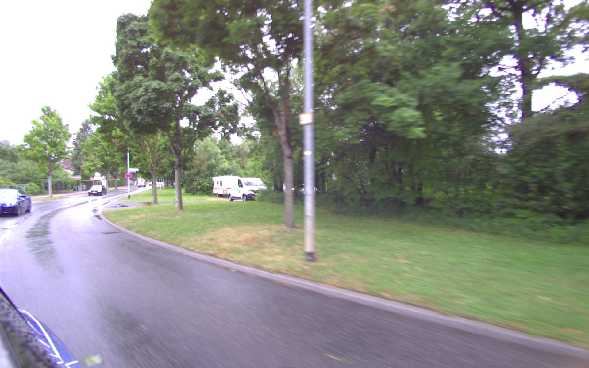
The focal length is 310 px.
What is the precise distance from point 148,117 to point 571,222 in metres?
14.8

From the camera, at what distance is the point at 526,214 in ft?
27.9

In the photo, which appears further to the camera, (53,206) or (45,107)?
(45,107)

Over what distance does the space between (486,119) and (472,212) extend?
9.13 ft

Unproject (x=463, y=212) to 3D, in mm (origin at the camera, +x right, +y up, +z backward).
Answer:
(5970, -977, -10492)

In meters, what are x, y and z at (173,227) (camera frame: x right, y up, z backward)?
(-3.82, -1.40, -10.04)

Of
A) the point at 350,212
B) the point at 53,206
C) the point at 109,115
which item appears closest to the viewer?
the point at 350,212

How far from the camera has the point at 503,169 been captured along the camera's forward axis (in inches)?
342

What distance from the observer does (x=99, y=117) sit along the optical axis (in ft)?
64.5

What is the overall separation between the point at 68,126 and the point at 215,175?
17.9 m

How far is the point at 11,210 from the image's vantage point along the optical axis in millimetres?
17269

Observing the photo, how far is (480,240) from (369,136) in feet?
17.2

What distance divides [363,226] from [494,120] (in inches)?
193

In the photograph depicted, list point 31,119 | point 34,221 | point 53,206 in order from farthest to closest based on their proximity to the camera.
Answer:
point 31,119
point 53,206
point 34,221

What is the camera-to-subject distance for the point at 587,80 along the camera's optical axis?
267 inches

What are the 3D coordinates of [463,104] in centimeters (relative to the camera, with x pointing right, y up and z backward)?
(534, 236, -941)

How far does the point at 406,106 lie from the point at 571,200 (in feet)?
17.4

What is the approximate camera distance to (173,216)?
13.2 m

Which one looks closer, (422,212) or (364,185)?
(422,212)

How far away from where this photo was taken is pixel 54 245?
8.10 meters

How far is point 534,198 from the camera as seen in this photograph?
8.69m

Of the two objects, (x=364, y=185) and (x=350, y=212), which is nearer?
(x=350, y=212)

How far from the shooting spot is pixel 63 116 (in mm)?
36133
